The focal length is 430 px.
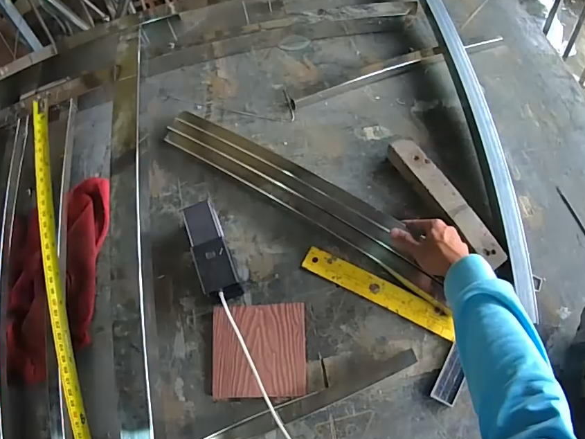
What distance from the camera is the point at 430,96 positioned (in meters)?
0.81

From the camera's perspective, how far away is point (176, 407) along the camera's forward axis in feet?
1.94

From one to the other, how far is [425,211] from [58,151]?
2.137ft

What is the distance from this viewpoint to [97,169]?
80.1 cm

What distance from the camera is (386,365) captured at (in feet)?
1.95

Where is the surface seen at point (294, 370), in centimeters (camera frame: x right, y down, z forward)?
(0.6, 21.8, 59.5)

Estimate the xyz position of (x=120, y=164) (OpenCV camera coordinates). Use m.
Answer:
(-0.272, -0.097, 0.645)

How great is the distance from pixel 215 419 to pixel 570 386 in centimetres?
58.4

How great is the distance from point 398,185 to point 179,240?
0.39 meters

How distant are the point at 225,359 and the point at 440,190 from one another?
434mm

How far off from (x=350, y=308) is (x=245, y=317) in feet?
0.53

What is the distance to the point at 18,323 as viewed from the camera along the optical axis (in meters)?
0.63

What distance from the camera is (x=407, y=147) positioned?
2.366 feet

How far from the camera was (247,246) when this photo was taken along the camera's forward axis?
69.5cm

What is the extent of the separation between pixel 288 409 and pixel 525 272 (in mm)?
424

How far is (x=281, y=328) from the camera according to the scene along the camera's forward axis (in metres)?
0.62

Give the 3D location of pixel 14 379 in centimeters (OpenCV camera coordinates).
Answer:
(-49.8, 27.1, 60.6)

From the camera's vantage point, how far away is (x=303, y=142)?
30.49 inches
